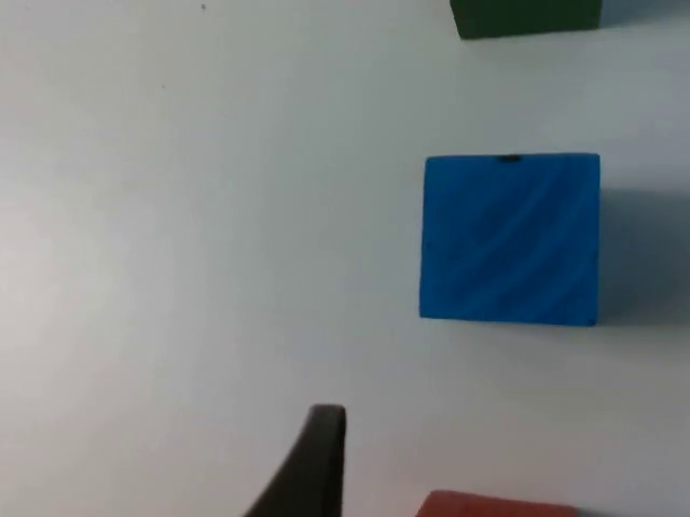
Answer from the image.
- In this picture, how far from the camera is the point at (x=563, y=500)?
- Approximately 8.8 inches
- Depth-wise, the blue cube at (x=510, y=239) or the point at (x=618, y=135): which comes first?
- The blue cube at (x=510, y=239)
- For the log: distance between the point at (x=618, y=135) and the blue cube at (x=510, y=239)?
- Approximately 3.2 inches
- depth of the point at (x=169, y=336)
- Approximately 10.8 inches
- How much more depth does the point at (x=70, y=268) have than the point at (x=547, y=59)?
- Approximately 1.9 inches
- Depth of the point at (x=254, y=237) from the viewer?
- Approximately 10.7 inches
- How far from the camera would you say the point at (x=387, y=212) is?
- Approximately 10.1 inches
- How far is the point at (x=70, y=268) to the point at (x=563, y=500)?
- Approximately 8.8 inches
